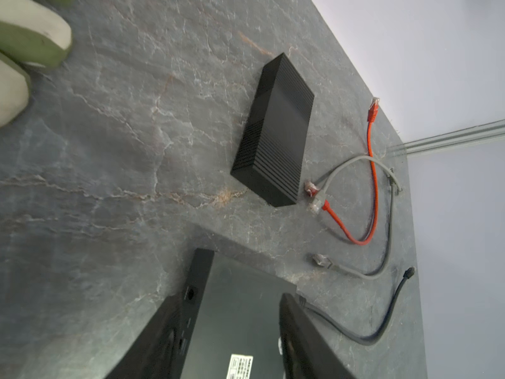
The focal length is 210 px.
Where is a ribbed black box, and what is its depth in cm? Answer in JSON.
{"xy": [267, 166], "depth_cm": 18.6}
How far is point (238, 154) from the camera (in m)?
0.201
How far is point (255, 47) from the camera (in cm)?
24.4
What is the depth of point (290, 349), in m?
0.085
